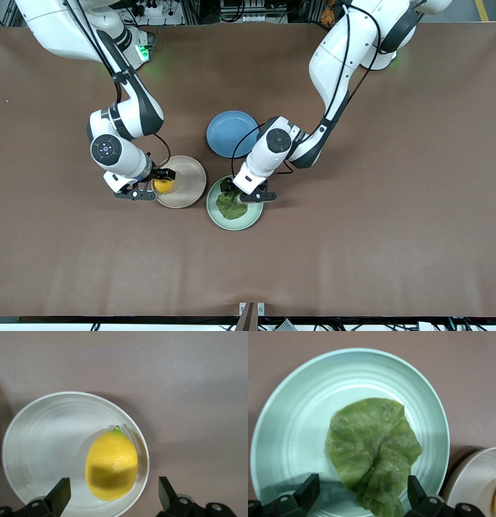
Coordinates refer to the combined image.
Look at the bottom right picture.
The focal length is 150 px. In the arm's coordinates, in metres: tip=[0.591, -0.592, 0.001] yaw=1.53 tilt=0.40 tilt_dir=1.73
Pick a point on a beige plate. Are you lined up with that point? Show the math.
Beige plate: pixel (476, 486)
Spot straight below the gripper: (363, 482)
Gap right in the picture: about 0.188 m
Gap up in the picture: about -0.036 m
Picture right, in the arm's axes = (cos(yaw), sin(yaw)) = (cos(1.53), sin(1.53)) = (0.041, 0.999)
Picture up, in the arm's axes = (-sin(yaw), cos(yaw)) = (-0.999, 0.041)
Move = gap right * picture right + gap up * picture up = 0.188 * (0.041, 0.999) + (-0.036) * (-0.999, 0.041) = (0.044, 0.186) m
Goal = tip + move = (0.591, -0.592) + (0.044, 0.186) = (0.635, -0.406) m
Length of the move = sqrt(0.044^2 + 0.186^2) = 0.191 m
Lined up (within 0.02 m)? 0.191 >= 0.02, so no
